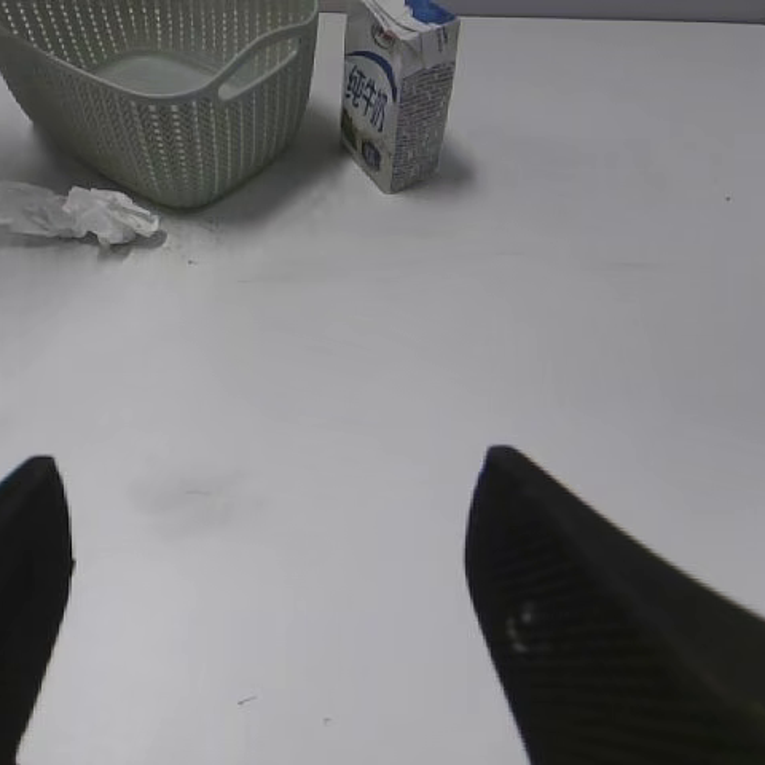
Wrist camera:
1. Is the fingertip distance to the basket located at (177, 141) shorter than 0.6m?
yep
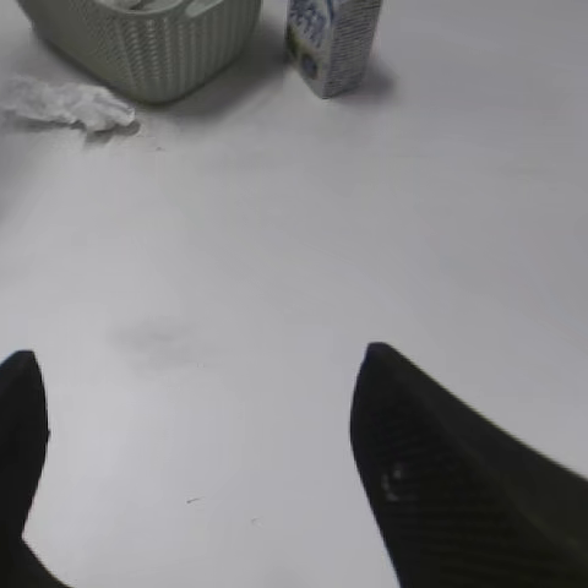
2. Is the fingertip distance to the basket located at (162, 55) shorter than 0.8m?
yep
